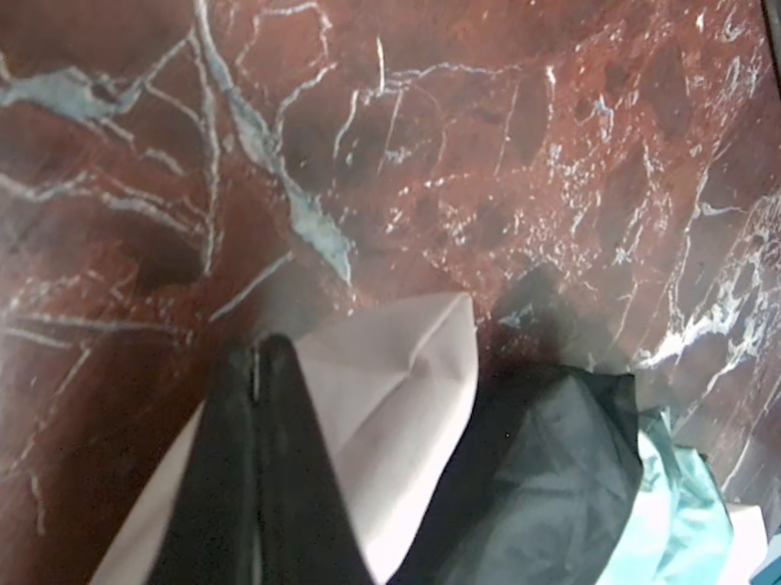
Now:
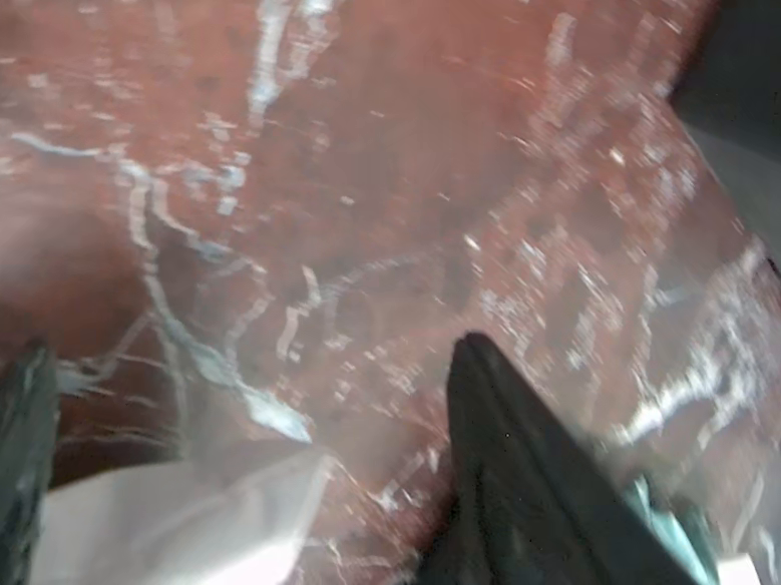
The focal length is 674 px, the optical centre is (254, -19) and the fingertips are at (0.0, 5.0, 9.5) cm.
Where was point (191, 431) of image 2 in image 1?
[220, 224]
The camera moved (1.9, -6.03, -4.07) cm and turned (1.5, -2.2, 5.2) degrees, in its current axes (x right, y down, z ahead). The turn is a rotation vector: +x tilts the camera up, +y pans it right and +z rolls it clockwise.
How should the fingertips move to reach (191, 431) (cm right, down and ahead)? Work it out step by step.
Same point in image 1: (220, 224)
Lens distortion: small, but non-square pixels can throw off triangulation
Depth by eye ≈ 17.4 cm
Right of the camera ≈ -1.6 cm
Down from the camera ≈ 10.9 cm
Offset = (right, down, depth) − fingertips = (-1.6, 10.9, 17.4) − (0.0, 5.0, 9.5) = (-1.6, 5.9, 7.9) cm
Is that point where the fingertips would close? no
